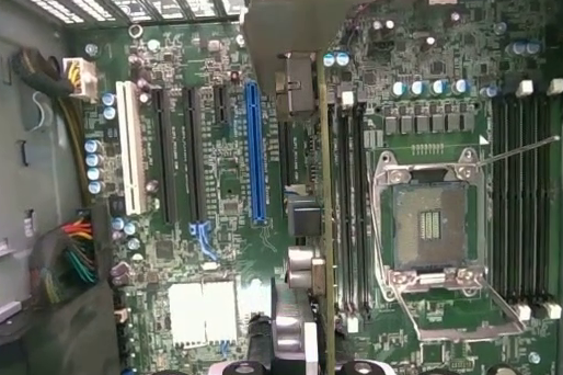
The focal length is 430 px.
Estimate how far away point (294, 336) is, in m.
0.116
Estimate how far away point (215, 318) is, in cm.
29.7
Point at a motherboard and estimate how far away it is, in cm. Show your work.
Location: (444, 97)
Edges: (107, 199), (557, 183)
Apparent size = sqrt((557 - 107)^2 + (199 - 183)^2) = 450 px
True size ≈ 30.5 cm
Depth = focal length * true size / apparent size = 430 * 30.5 / 450 = 29.1 cm
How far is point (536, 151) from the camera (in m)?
0.288
